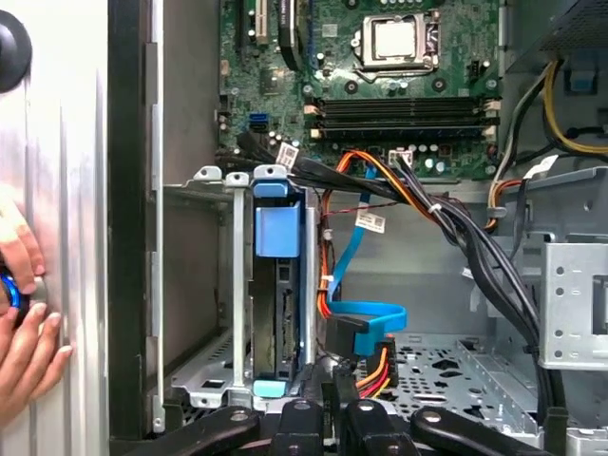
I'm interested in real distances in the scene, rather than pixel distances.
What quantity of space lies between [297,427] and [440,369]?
8.70 inches

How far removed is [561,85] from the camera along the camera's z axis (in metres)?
0.32

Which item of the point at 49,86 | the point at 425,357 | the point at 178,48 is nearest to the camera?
the point at 178,48

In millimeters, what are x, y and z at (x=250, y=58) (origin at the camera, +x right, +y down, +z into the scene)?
(-47, -158, 338)

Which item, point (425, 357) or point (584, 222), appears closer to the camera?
point (584, 222)

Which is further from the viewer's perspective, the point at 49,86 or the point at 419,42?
the point at 49,86

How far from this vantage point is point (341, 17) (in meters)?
0.33

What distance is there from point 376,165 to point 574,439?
198 mm

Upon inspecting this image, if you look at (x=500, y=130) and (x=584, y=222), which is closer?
(x=584, y=222)

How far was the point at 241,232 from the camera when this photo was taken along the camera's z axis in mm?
203

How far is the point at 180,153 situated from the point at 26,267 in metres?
0.23

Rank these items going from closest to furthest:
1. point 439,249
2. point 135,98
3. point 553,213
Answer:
point 135,98, point 553,213, point 439,249

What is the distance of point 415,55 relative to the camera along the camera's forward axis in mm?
318

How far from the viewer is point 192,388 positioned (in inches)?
8.16

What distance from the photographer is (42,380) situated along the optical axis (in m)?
0.37

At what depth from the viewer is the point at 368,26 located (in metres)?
0.32

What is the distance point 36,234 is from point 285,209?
1.079ft

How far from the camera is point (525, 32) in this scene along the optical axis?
0.29 meters

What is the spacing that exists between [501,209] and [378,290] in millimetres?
125

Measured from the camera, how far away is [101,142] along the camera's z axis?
1.239ft

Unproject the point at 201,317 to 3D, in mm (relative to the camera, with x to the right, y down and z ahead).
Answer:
(-81, 68, 303)

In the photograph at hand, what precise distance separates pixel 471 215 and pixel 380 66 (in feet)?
0.50

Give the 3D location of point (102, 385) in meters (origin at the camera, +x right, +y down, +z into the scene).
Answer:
(-0.208, 0.157, 0.386)
